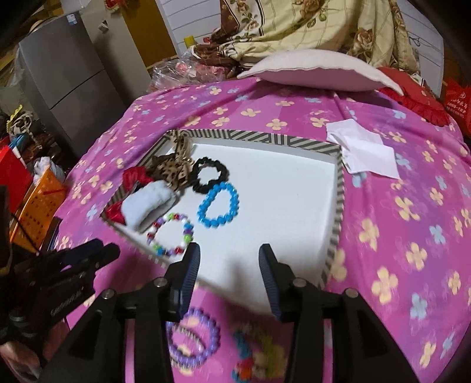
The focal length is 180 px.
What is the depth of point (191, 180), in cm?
27.0
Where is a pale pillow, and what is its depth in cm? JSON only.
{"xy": [313, 68], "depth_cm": 29.4}
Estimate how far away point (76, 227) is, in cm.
31.8
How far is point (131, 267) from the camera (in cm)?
22.6
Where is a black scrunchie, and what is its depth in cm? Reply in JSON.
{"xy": [205, 161], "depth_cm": 29.1}
